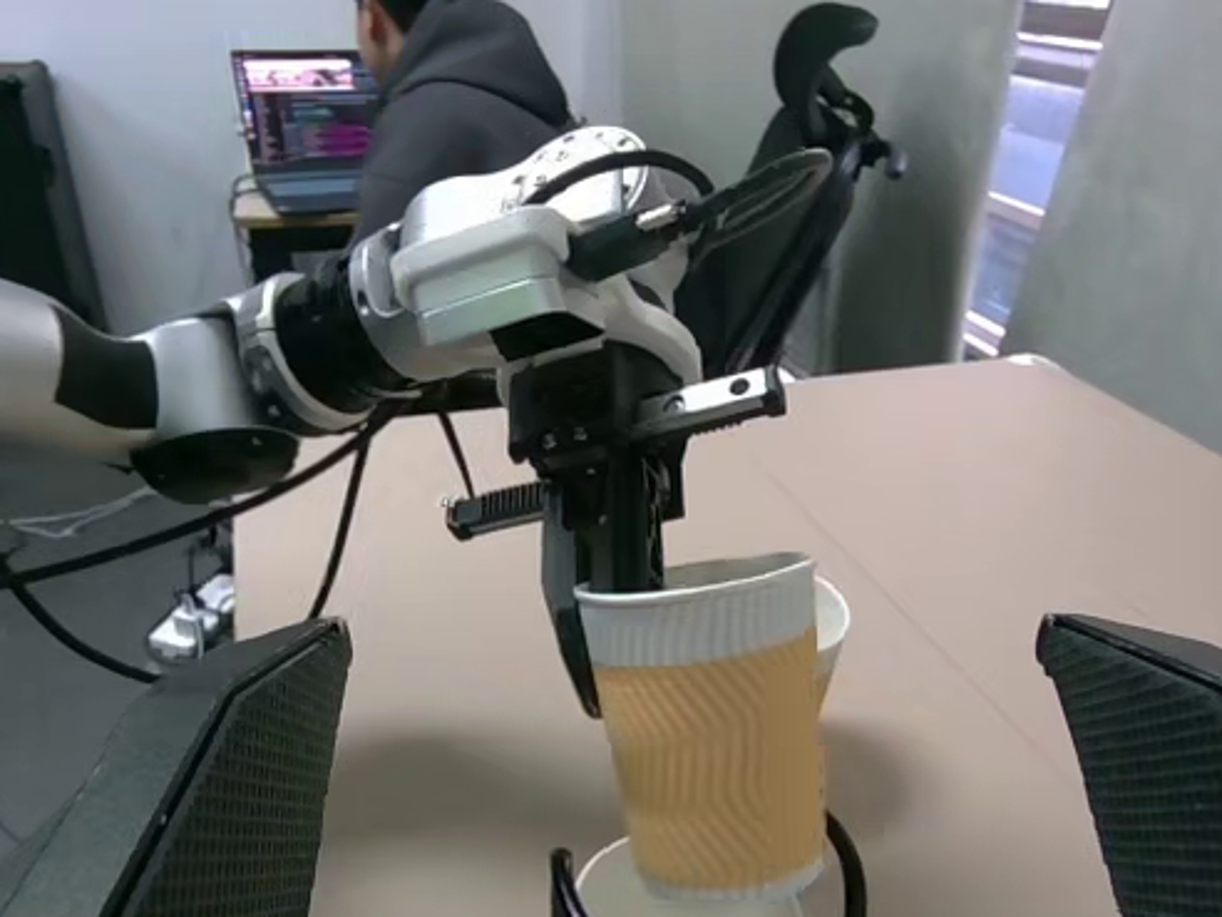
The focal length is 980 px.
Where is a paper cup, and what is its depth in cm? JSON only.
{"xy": [701, 659], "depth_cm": 25.1}
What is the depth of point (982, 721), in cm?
50.2
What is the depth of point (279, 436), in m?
0.405
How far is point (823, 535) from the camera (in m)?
0.659
